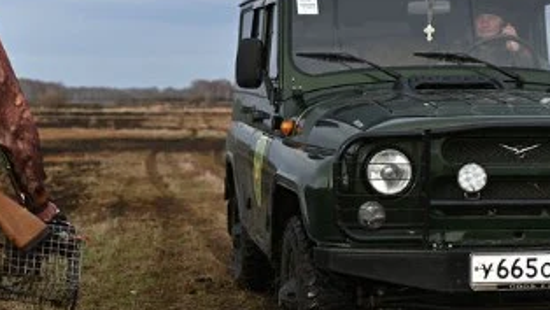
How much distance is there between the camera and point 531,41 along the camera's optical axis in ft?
20.0

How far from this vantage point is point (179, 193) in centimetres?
1636

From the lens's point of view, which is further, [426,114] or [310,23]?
[310,23]

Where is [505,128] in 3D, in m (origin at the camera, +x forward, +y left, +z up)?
(4.53, -1.02, 0.12)

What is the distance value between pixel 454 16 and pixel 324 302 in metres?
2.14

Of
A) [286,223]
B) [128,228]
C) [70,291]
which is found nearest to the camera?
[70,291]

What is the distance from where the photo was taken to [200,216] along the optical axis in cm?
1313

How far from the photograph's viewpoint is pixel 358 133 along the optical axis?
4474 millimetres

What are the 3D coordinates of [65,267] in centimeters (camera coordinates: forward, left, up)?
(417, 88, -47)

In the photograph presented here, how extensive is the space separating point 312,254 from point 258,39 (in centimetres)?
203

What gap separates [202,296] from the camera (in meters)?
7.70

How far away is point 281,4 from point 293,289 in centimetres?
195

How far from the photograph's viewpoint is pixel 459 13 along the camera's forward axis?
6.09 meters

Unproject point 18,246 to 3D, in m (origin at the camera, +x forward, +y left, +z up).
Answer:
(3.58, 0.93, -0.33)

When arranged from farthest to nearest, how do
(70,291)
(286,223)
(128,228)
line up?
(128,228) > (286,223) > (70,291)

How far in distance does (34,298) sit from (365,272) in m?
1.46

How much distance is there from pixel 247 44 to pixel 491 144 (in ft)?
6.00

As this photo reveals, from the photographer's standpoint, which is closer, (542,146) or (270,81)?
(542,146)

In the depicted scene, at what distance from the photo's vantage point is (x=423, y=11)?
6.10 m

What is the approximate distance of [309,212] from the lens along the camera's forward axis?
4.68 meters

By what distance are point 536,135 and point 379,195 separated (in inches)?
30.1

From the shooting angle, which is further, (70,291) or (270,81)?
(270,81)

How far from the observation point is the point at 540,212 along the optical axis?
469cm
